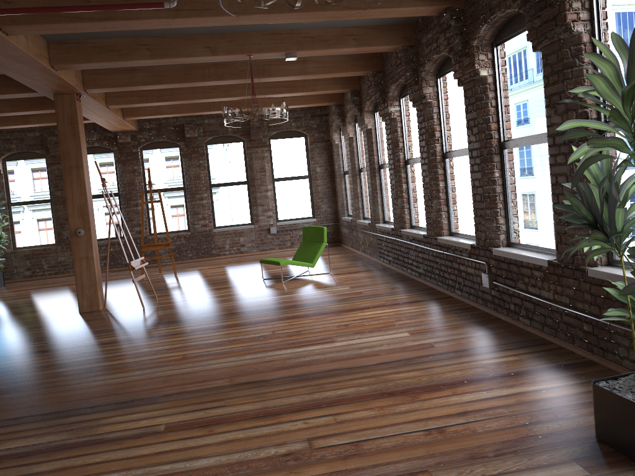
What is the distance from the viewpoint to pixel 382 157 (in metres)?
9.68

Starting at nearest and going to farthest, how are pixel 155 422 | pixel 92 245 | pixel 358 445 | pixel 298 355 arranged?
1. pixel 358 445
2. pixel 155 422
3. pixel 298 355
4. pixel 92 245

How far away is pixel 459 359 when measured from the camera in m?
4.37

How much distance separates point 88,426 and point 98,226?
9514 millimetres

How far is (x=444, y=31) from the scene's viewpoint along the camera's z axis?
18.4 feet

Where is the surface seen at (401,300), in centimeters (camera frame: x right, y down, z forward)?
(101, 106, 662)

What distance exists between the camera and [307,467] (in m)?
2.91

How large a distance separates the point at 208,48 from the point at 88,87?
225cm

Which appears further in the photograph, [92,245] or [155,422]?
[92,245]

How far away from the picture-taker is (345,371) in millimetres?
4333

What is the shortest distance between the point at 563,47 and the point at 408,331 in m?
2.82

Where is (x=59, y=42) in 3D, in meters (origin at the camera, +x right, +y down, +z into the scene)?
(-2.93, -1.93, 6.24)

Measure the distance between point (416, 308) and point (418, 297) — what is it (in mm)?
539

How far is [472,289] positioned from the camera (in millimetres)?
6053

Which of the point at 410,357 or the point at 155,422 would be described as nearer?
the point at 155,422

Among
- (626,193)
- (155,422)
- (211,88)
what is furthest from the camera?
(211,88)

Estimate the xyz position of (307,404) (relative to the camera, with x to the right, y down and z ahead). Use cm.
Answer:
(-7, 131, 375)

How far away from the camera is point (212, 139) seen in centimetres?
1287

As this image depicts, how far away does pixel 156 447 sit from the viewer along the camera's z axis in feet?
10.9

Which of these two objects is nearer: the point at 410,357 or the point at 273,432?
the point at 273,432

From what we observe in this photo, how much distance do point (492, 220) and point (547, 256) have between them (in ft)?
2.93

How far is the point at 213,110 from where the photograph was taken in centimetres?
1084

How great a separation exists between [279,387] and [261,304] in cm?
308
